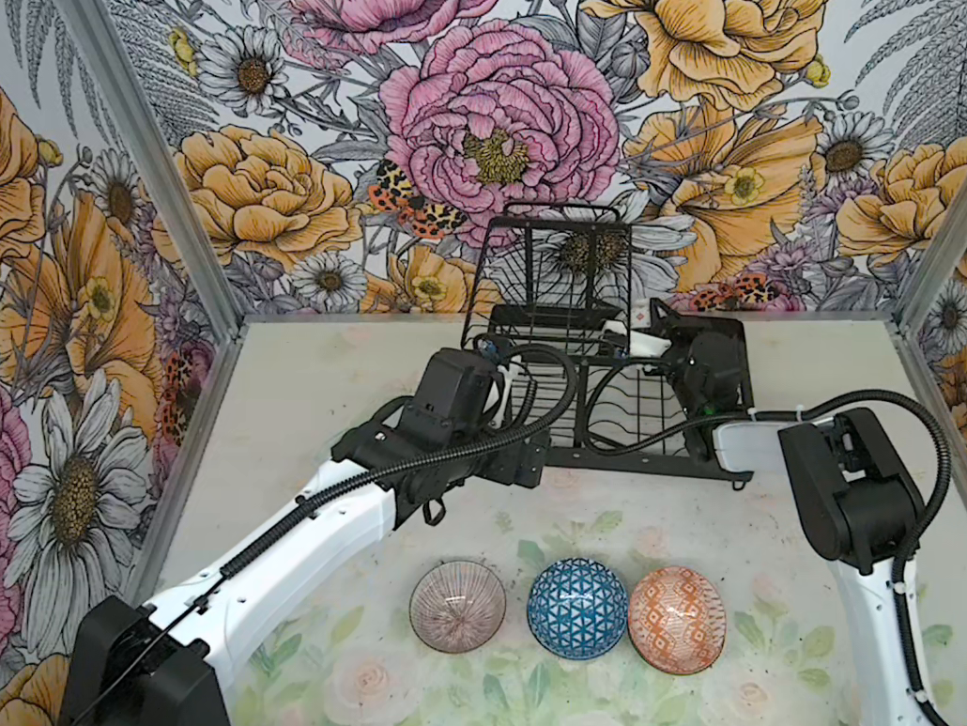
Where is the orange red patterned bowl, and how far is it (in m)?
(676, 621), 0.865 m
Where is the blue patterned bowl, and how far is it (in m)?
(577, 606), 0.874 m
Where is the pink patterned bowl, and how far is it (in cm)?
(458, 605), 89.6 cm
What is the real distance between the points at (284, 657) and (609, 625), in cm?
39.8
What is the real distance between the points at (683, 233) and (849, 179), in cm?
25.5
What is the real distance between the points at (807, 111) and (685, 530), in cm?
60.7
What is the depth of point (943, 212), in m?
1.12
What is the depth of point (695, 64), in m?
0.95
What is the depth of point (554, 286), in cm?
124.0
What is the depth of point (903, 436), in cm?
110.6
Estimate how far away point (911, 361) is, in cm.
123.9
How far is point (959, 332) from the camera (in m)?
1.15
